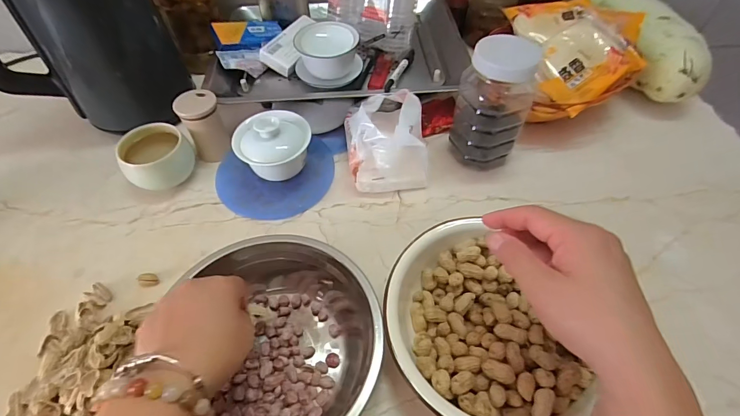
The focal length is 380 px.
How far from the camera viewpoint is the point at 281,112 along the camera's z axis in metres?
0.462

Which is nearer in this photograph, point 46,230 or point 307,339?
point 307,339

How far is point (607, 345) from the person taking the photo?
199mm

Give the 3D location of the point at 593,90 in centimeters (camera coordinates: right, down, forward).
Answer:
(29.1, -15.3, 49.0)

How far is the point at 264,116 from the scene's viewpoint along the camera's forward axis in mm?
450

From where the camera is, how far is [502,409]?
0.964ft

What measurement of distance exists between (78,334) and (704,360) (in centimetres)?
60.4

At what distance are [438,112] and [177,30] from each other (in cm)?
43.5

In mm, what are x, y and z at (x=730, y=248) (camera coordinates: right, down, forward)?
(417, 46, 435)

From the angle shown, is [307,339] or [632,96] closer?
[307,339]

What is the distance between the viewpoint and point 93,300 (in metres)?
0.387

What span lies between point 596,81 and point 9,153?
81.8cm

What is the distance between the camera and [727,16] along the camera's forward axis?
1.062 m

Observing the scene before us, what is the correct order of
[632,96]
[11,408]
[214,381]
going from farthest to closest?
[632,96], [11,408], [214,381]

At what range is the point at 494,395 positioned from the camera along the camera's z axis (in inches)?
11.46

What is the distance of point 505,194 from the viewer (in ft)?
1.580

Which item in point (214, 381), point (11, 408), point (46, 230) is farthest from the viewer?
point (46, 230)

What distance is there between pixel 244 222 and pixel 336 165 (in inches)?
5.56

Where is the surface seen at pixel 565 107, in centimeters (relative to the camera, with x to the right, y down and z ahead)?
(25.6, -13.2, 49.3)

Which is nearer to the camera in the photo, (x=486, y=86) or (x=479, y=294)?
(x=479, y=294)

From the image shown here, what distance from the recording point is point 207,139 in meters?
0.507

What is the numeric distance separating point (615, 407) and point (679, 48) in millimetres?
550

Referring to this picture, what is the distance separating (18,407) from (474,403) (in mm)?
388
